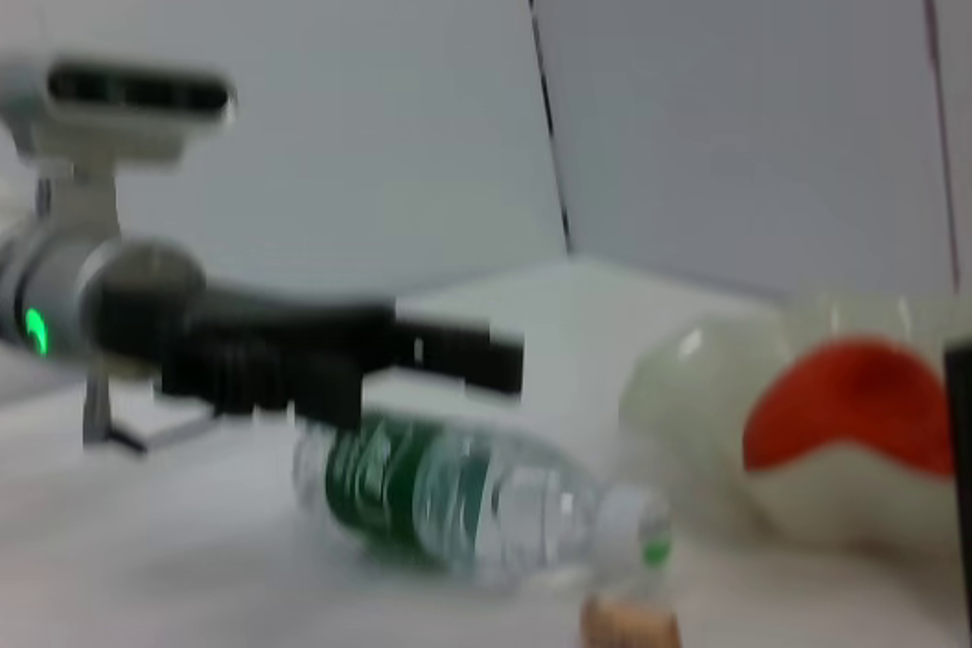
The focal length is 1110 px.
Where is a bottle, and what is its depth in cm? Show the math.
Position in the image: (483, 501)
Endpoints: (468, 572), (496, 432)
Size in the image = √((496 - 468)² + (572 - 432)²) = 143 px
Real size ≈ 5.7 cm
Distance from the camera = focal length · real size / size in the image = 1110 · 5.7 / 143 = 44.2 cm
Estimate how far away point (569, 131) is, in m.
0.960
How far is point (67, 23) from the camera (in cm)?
84.0
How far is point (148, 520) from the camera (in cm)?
58.6
